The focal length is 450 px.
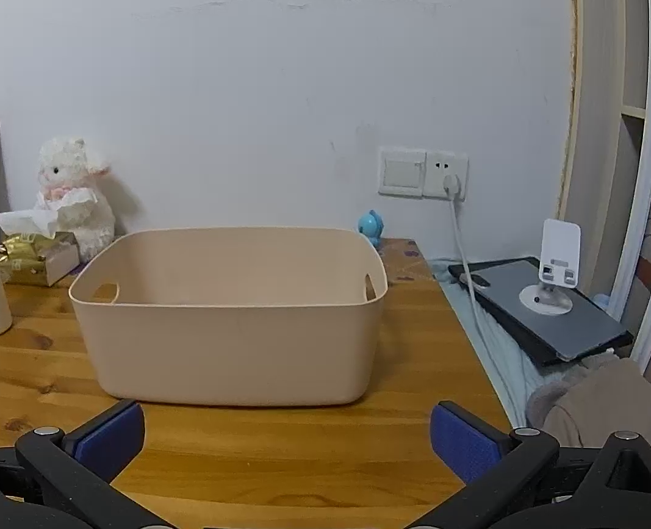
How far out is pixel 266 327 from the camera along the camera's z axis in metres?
0.37

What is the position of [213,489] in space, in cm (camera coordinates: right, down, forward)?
(-8.9, 17.9, 32.5)

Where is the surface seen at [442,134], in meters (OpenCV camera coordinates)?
(0.221, -0.247, 0.819)

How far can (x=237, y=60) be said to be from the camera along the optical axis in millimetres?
751

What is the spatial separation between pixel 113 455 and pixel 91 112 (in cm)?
85.2

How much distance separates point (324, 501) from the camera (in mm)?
320

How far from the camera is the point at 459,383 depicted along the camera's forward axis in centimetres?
46.6

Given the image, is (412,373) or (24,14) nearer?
(412,373)

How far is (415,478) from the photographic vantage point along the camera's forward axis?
344 mm

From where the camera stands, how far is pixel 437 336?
558 mm

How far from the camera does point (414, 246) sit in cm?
85.0

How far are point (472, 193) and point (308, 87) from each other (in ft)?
1.23

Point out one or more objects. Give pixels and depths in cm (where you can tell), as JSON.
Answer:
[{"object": "wooden table", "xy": [272, 457], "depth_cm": 36.2}, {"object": "white stand", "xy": [556, 269], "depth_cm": 66.2}, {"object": "plugged cable", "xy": [450, 180]}, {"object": "white plush lamb", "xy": [72, 193], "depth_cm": 71.1}, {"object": "beige plastic bin", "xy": [230, 348], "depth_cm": 37.3}, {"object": "small blue toy", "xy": [368, 224]}]

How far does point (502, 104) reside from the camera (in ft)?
2.61

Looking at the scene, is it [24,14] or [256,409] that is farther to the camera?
[24,14]

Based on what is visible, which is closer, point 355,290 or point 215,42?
point 355,290

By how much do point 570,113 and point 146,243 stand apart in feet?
2.70

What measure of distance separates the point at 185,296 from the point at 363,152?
17.39 inches
